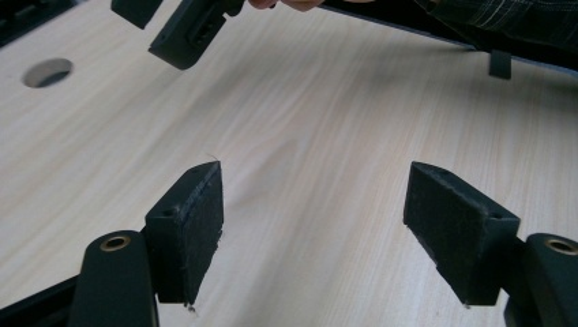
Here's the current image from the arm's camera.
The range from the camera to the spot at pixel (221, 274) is 20 cm.
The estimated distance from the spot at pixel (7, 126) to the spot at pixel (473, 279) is 38 cm.
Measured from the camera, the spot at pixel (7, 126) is 28 cm away.
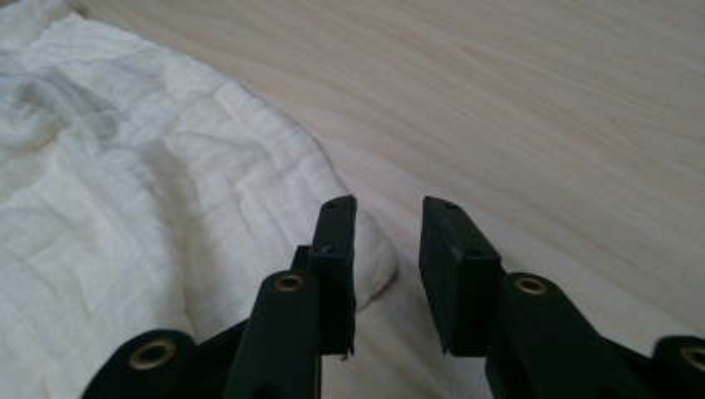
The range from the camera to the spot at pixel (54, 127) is 17 cm.
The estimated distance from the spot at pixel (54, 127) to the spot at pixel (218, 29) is 9 cm.
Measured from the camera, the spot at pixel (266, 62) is 18 cm away.
